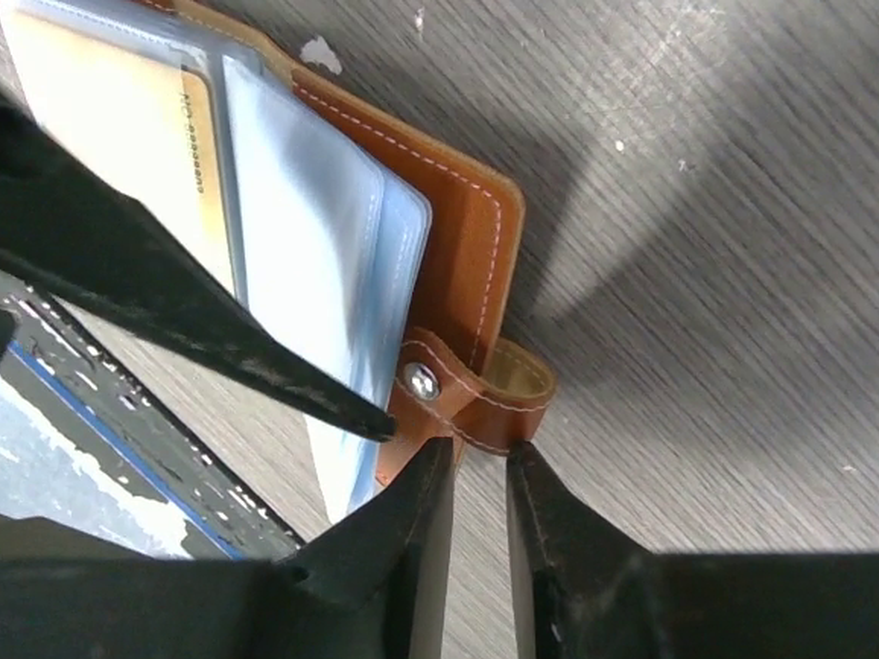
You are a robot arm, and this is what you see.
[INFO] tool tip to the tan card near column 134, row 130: 0.112 metres
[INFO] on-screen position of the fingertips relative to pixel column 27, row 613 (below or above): above
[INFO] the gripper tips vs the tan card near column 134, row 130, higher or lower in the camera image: lower
